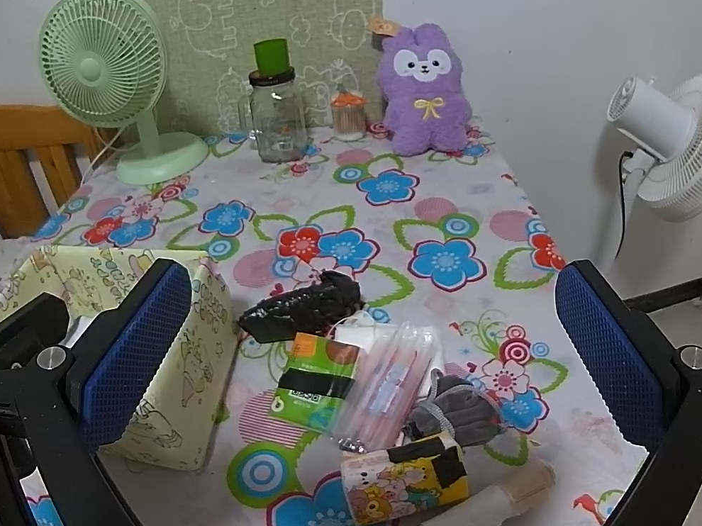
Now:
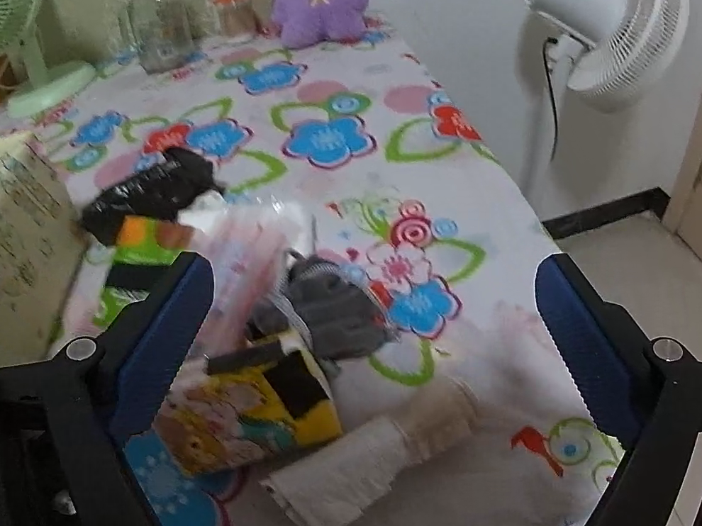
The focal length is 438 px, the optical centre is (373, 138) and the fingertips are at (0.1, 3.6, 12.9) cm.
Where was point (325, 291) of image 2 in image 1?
[463, 403]
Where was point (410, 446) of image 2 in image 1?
[514, 504]
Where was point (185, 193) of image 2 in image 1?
[338, 310]
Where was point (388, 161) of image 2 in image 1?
[496, 288]
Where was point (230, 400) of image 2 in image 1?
[404, 478]
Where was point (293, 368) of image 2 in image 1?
[449, 457]
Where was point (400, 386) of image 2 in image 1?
[504, 465]
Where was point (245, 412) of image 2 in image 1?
[411, 485]
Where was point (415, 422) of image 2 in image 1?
[517, 489]
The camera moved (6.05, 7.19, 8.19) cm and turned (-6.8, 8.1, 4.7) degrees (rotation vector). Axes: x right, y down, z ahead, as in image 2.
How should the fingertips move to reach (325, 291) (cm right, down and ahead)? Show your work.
Match in image 1: (463, 403)
Lens distortion: too large to triangulate
Depth by eye: about 19.9 cm
Right of the camera: about -2.3 cm
Down from the camera: about 7.3 cm
From the fingertips = (right, down, depth) - fingertips = (-2.3, 7.3, 19.9) - (0.1, 3.6, 12.9) = (-2.4, 3.7, 7.0) cm
Between the fingers? no
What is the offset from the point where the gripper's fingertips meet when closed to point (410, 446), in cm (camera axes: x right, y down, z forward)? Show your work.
Match in image 1: (514, 504)
Lens distortion: too large to triangulate
Depth by eye: about 14.4 cm
Right of the camera: about 1.5 cm
Down from the camera: about 12.4 cm
From the fingertips = (right, down, depth) - fingertips = (1.5, 12.4, 14.4) - (0.1, 3.6, 12.9) = (1.4, 8.8, 1.5) cm
Between the fingers? no
